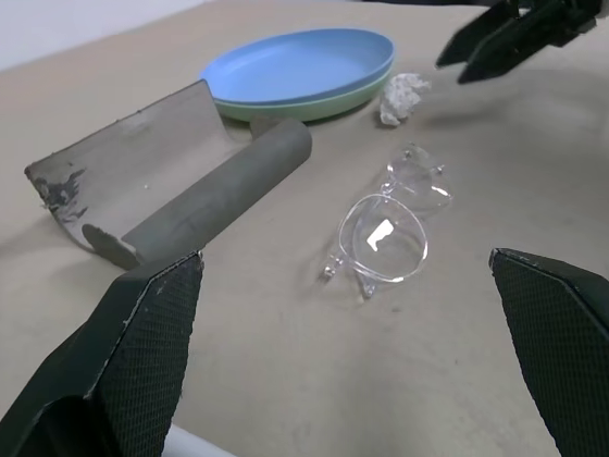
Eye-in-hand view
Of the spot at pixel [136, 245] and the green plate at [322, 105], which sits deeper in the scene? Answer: The green plate at [322, 105]
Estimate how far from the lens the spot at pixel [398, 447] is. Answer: About 14.7 centimeters
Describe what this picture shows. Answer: A gripper's dark fingers frame a beige table holding clear glasses, a partly unrolled grey sheet, a crumpled white piece and a blue plate stacked on a green one, with another dark gripper at the top right.
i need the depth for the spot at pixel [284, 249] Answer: About 23.9 centimeters
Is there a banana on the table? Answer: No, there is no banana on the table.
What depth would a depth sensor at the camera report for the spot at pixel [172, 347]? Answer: About 8.2 centimeters
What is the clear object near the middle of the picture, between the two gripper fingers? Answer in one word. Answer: Glasses
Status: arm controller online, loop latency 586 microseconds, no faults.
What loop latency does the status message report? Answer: 586 microseconds
